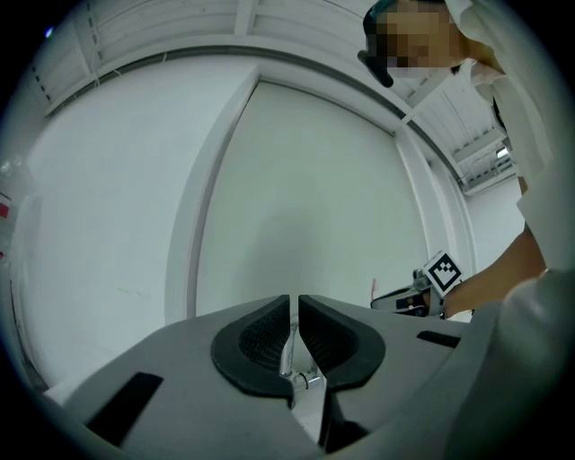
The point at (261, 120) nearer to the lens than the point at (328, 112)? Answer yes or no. Yes.
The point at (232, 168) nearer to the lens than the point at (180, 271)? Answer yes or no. No.
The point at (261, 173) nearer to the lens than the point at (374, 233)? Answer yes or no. Yes.
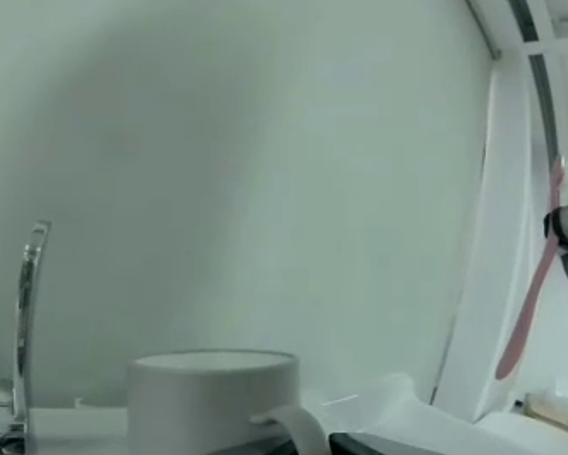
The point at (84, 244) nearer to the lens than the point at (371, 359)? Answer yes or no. Yes.
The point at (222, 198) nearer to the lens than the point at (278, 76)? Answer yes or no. Yes.
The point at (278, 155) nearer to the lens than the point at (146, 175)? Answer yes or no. No.
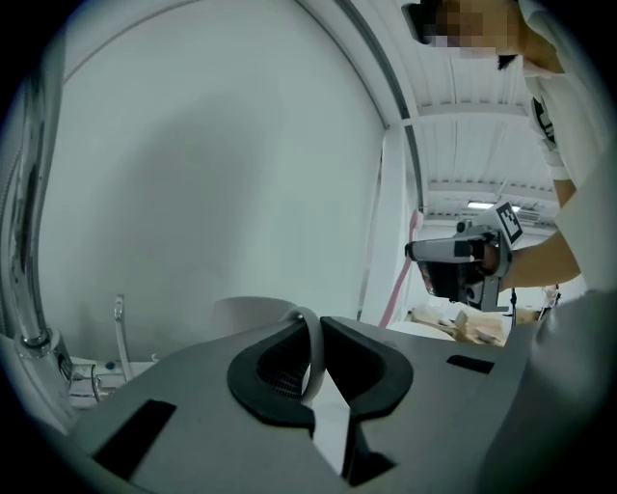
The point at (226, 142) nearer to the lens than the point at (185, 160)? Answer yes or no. No.
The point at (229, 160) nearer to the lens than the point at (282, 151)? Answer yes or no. Yes.
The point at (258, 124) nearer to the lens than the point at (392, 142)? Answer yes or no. Yes.
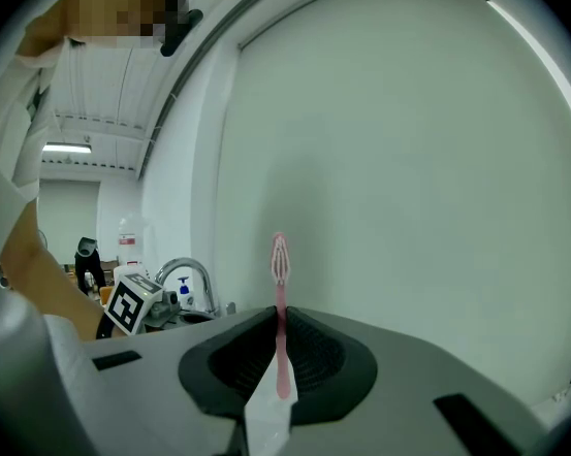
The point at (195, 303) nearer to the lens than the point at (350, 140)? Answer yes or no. No.
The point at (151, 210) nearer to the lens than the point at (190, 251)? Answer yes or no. No.
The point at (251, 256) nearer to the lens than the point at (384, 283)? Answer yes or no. No.
